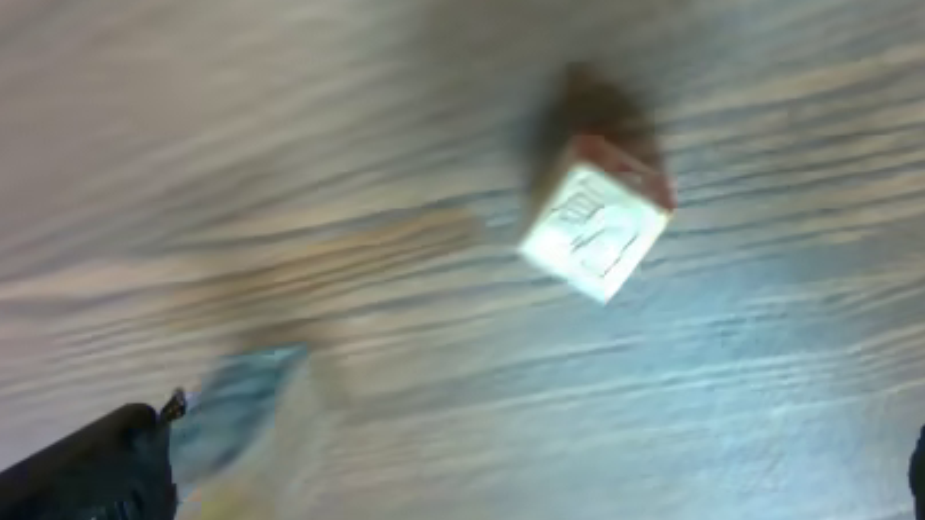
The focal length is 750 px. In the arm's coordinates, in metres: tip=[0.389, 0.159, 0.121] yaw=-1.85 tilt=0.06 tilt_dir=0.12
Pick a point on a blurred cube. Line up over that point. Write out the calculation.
Blurred cube: at (598, 227)
Going straight down, the gripper lands at: (572, 167)
Gap right in the picture ≈ 0.008 m
Gap up in the picture ≈ -0.016 m
Picture right, in the arm's axes = (cos(yaw), sin(yaw)) = (cos(-1.85), sin(-1.85)) = (-0.276, -0.961)
Picture up, in the arm's axes = (-sin(yaw), cos(yaw)) = (0.961, -0.276)
Move = gap right × picture right + gap up × picture up = 0.008 × (-0.276, -0.961) + (-0.016) × (0.961, -0.276) = (-0.018, -0.003) m
Target = tip + move = (0.389, 0.159) + (-0.018, -0.003) = (0.371, 0.156) m
Distance to move = √((-0.018)² + (-0.003)²) = 0.018 m
Lined up to begin with (within 0.02 m)? 0.018 < 0.02, so yes
